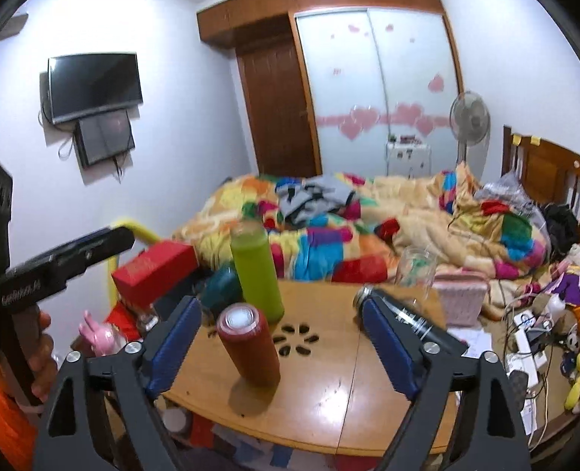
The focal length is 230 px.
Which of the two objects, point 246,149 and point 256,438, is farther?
point 246,149

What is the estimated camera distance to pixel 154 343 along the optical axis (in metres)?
0.07

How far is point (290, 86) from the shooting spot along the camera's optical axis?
2.45 metres

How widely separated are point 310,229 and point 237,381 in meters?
0.54

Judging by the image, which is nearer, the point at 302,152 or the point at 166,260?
the point at 166,260

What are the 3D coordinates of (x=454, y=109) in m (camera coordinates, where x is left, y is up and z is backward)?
(-1.205, 0.911, -1.192)

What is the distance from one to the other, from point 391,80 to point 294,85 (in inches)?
48.96

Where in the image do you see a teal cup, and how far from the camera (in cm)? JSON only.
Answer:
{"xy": [221, 286], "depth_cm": 42.7}

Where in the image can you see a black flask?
(403, 312)

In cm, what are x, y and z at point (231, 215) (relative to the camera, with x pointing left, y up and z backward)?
(23.7, 8.3, -92.0)

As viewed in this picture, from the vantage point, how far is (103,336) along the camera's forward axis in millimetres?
368

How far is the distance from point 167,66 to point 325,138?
5.445 ft

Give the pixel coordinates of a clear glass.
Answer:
[414, 269]

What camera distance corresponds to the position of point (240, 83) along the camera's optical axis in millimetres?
2531

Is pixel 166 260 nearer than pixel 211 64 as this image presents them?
Yes

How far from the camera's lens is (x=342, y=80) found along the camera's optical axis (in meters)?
1.80

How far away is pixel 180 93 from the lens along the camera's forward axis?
5.406 feet

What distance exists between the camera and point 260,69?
7.886 ft

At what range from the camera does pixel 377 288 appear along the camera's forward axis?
362 mm

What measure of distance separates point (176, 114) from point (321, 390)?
6.942 feet
